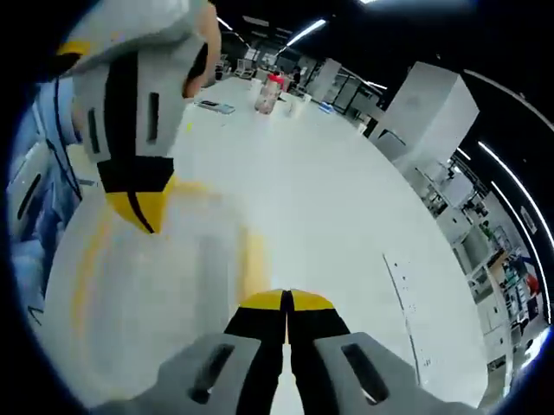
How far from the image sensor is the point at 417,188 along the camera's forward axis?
2726 mm

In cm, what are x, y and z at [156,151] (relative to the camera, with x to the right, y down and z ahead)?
(-7.6, -3.4, 8.3)

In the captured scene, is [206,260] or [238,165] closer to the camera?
[206,260]

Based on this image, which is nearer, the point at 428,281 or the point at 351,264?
the point at 351,264

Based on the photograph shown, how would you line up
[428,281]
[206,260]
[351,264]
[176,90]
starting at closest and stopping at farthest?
[176,90]
[206,260]
[351,264]
[428,281]

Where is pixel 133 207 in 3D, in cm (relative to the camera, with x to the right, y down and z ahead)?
(-10.9, -0.3, 9.6)

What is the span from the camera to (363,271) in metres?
0.220

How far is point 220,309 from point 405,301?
255mm

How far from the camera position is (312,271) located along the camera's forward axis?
19.1 centimetres

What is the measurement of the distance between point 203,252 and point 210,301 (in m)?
0.047

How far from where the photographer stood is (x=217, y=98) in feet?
1.754

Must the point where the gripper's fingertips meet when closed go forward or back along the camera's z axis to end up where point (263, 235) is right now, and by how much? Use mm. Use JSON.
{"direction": "forward", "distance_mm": 71}

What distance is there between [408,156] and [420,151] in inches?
10.42

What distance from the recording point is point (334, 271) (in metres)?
0.204

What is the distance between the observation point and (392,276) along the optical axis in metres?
0.237

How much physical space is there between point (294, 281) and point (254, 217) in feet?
0.285

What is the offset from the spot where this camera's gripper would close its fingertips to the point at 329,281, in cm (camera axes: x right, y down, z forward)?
(3.6, 2.4, 6.2)

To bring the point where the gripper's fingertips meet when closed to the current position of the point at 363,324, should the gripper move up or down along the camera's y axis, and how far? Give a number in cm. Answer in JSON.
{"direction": "down", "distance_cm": 7.2}

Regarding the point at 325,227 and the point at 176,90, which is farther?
the point at 325,227

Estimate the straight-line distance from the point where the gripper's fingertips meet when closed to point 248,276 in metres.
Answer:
0.056

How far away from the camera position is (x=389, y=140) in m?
1.631

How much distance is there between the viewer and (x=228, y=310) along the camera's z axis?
0.128m

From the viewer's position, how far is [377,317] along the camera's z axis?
0.572 feet

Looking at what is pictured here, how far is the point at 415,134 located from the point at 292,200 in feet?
9.883

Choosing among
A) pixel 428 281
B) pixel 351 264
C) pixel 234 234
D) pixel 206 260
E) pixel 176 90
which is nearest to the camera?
pixel 176 90

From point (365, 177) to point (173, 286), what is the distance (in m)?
0.503

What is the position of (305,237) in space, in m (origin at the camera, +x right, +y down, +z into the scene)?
(0.024, 0.033, 0.224)
